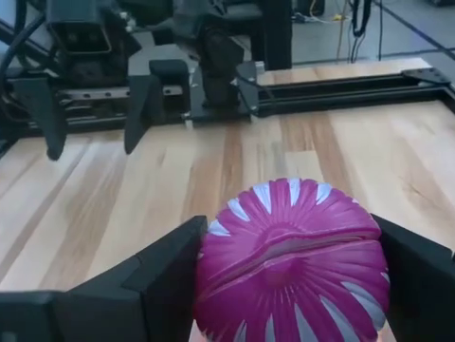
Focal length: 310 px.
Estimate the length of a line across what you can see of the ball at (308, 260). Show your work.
Physical span ≈ 4.8 cm
Endpoints: (198, 260), (385, 260)
Span in pixels = 385 − 198 = 187 px
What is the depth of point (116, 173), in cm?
43.6
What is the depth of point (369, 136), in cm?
45.0
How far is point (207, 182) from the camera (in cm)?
40.3
